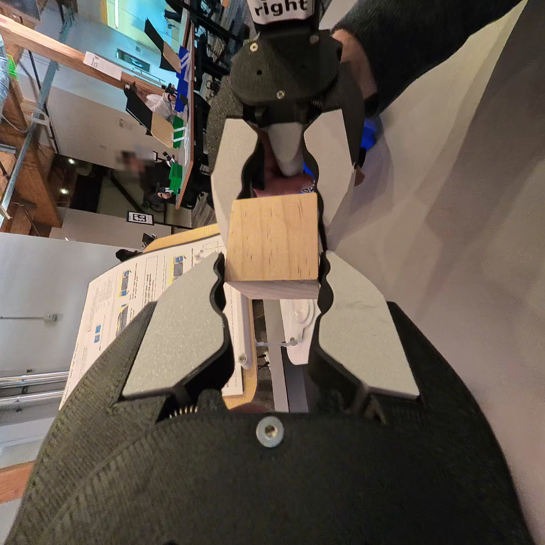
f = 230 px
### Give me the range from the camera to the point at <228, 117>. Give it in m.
Roughly 0.159 metres.

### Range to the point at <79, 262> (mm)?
Roughly 3950 millimetres.

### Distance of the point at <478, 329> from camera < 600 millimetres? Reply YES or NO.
YES.

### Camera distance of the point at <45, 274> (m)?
Roughly 3.660 metres.

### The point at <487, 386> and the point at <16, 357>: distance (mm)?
Roughly 4872 millimetres.

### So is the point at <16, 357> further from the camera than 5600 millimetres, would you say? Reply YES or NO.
NO.

